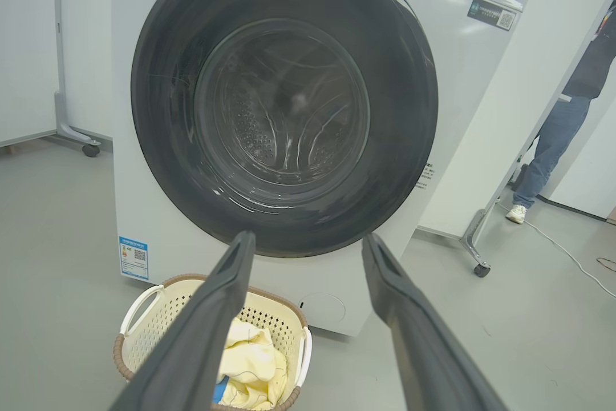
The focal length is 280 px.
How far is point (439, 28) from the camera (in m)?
0.400
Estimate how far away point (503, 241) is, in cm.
171.7
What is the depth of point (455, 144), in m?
0.471
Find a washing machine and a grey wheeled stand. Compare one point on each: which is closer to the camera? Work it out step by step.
Washing machine: pixel (280, 97), depth ≈ 50.9 cm
Grey wheeled stand: pixel (482, 267), depth ≈ 121.5 cm
Comparison: 50.9 < 121.5
Closer: washing machine
